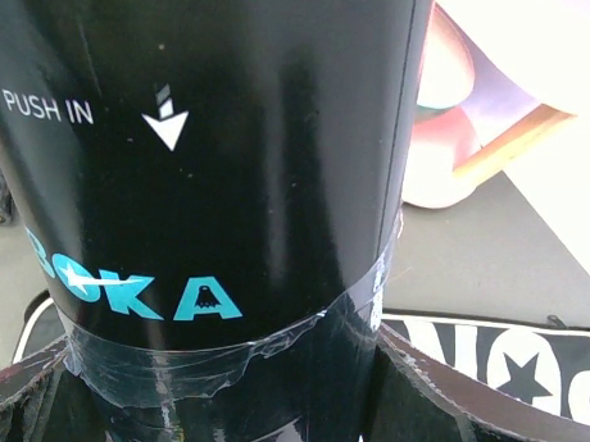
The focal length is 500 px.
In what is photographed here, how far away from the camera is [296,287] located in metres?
0.081

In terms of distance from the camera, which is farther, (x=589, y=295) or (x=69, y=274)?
(x=589, y=295)

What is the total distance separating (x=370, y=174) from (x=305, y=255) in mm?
16

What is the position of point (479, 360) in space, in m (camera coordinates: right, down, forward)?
(0.170, 0.130, 0.473)

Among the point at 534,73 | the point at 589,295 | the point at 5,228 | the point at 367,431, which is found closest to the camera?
the point at 367,431

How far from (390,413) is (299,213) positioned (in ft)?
0.197

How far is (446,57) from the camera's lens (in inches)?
20.35

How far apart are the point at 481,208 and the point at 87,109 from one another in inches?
23.52

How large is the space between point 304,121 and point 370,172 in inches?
0.72

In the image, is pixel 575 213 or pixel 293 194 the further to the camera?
pixel 575 213

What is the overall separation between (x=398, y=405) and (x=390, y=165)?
0.052 meters

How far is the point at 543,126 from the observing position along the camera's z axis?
1.563 ft

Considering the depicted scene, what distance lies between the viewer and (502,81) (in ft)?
2.120

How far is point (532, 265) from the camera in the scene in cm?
60.2

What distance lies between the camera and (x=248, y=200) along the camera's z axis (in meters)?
0.069

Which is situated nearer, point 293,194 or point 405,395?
point 293,194

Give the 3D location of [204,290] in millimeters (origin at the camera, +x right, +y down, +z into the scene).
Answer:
(-14, 11, 75)

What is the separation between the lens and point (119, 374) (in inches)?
3.47

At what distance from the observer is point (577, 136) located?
2.016 ft

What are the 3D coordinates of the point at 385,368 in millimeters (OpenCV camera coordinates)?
(20, 34, 114)

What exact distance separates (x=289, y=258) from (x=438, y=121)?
550 millimetres

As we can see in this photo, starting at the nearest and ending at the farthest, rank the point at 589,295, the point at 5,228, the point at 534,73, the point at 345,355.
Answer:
the point at 345,355, the point at 5,228, the point at 534,73, the point at 589,295

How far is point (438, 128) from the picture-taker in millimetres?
584
